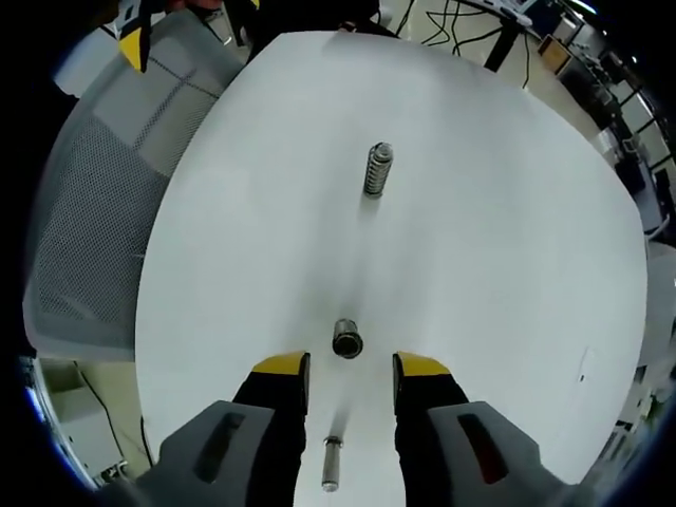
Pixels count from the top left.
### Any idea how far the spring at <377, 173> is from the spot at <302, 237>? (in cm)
Close to 7.4cm.

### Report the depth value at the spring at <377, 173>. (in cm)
I'd say 14.2cm.

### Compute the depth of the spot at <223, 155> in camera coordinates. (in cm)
It's 18.7cm away.

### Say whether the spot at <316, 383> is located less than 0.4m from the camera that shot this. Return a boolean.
True

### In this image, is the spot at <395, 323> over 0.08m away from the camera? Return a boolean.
True

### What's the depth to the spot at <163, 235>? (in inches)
That's 6.8in.

